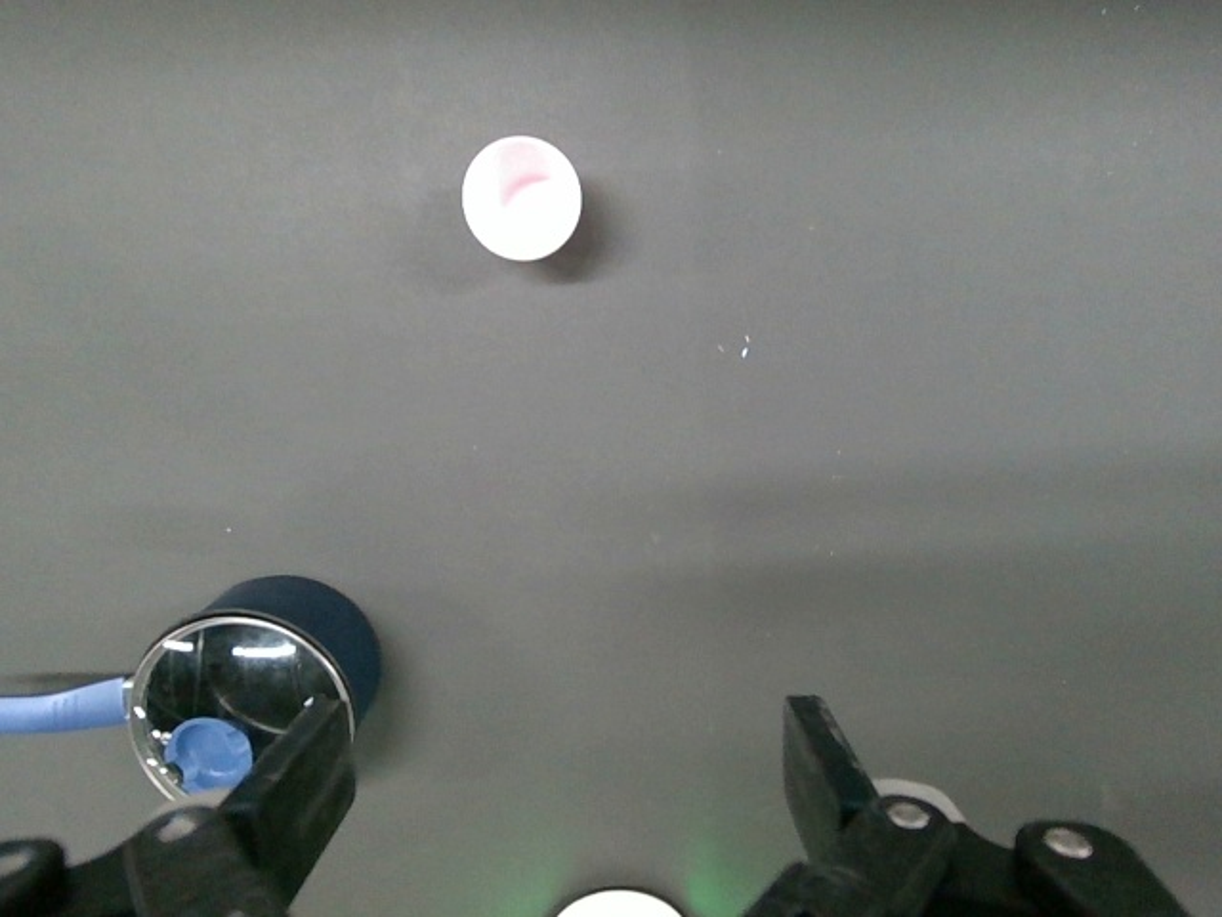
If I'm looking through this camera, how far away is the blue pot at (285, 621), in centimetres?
55.4cm

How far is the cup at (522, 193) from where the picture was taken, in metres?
0.523m

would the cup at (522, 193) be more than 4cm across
Yes

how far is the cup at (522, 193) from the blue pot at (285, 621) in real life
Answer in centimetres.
36.1cm

